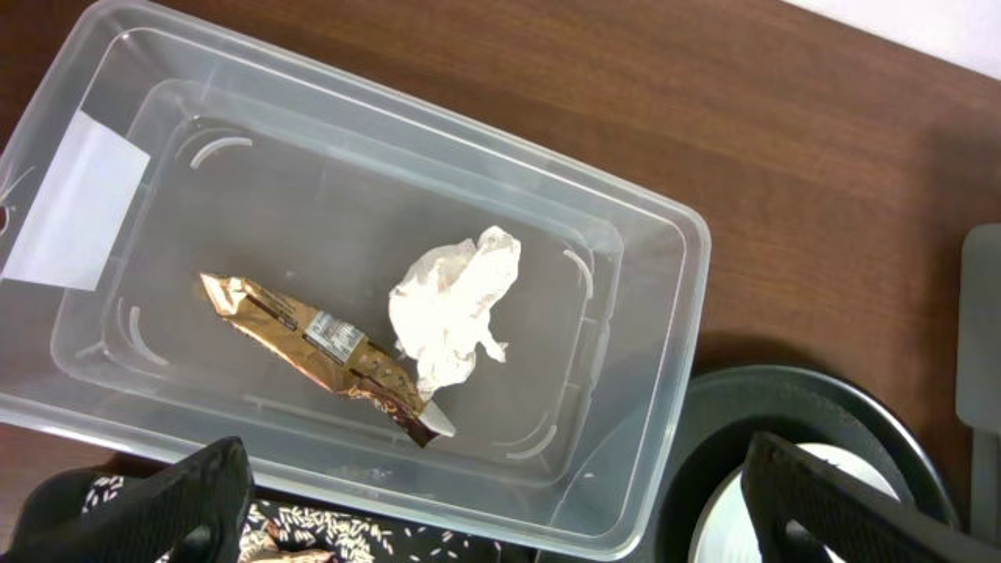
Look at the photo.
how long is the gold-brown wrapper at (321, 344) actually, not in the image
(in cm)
13.9
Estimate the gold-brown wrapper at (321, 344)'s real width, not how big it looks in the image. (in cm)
3.7
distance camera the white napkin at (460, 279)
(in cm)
30.0
